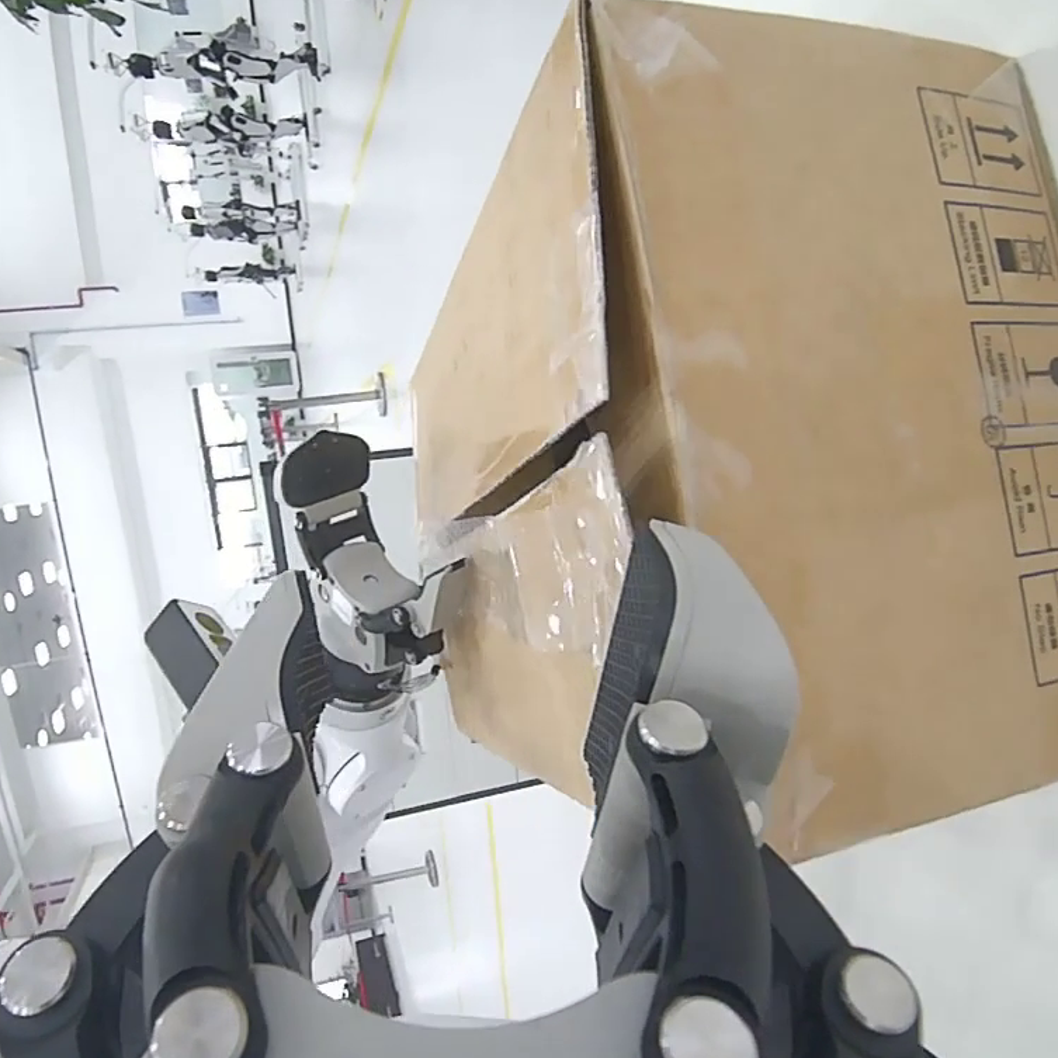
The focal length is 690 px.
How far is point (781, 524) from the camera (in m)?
0.183
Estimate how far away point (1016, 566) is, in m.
0.200
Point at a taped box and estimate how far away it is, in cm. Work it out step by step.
Pixel: (763, 285)
Endpoints: (682, 6), (827, 850)
Span in the image = √((827 - 682)² + (850 - 6)²) = 856 px
True span ≈ 24.0 cm
Depth = focal length · true span / span in the image = 690 · 24.0 / 856 = 19.3 cm
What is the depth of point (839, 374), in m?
0.191
